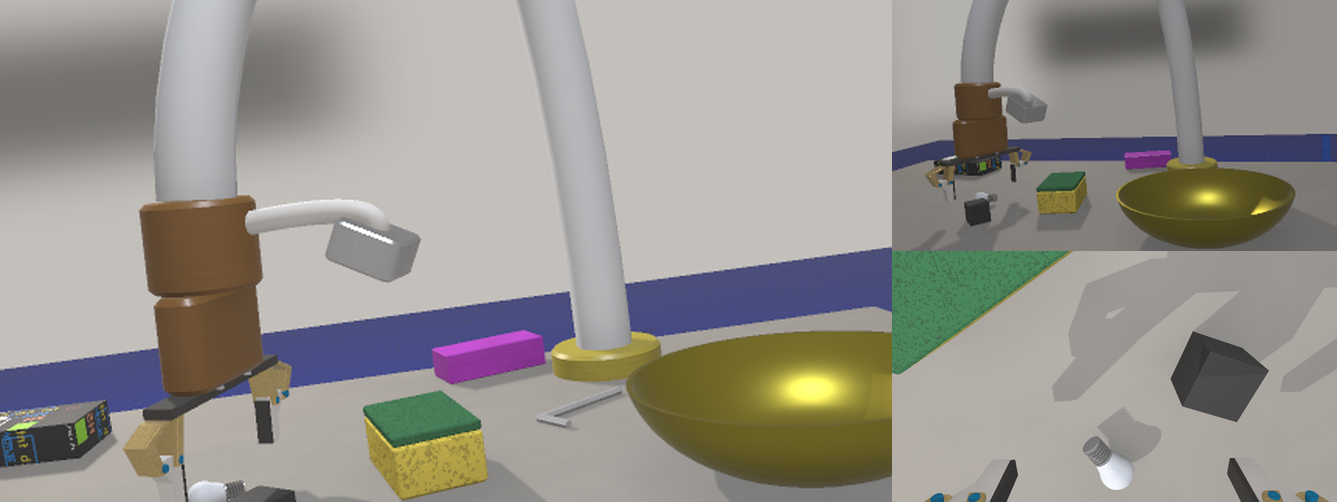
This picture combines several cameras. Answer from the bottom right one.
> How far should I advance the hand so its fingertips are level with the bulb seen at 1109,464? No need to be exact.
Approx. 1 centimeter
